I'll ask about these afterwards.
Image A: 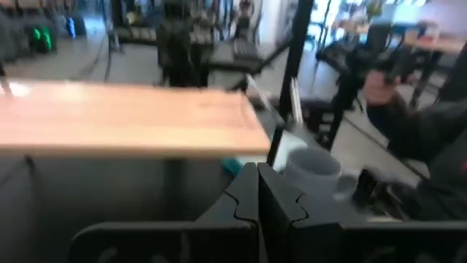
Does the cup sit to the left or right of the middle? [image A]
right
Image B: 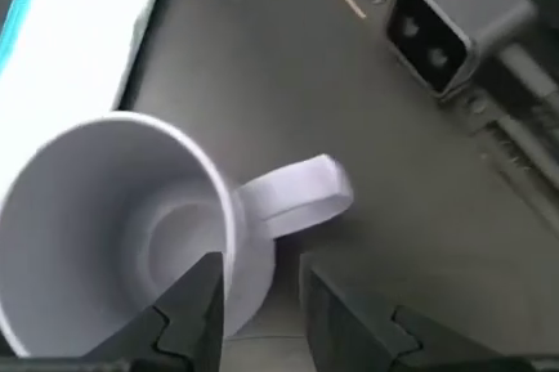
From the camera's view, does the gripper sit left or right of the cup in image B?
right
